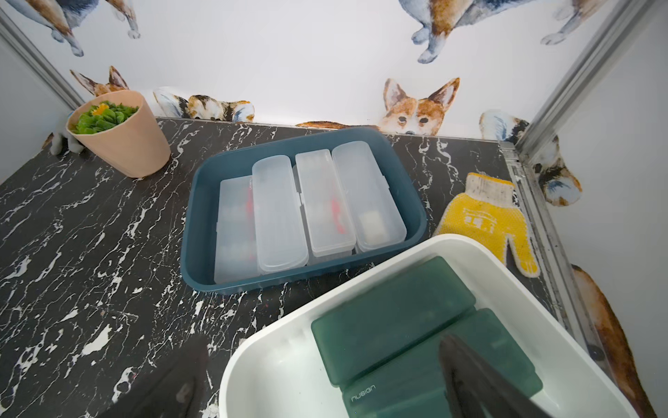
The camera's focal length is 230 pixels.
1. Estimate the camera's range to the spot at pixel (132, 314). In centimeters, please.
35.9 cm, roughly.
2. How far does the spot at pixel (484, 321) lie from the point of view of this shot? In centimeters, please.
Roughly 26.2 cm from the viewpoint.
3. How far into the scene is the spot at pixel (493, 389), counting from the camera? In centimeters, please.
6.5 cm or so.
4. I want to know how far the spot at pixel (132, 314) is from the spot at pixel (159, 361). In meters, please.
Just about 0.089 m.
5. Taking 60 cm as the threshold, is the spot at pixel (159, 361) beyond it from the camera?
Nope.
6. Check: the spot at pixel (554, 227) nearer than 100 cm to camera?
Yep.
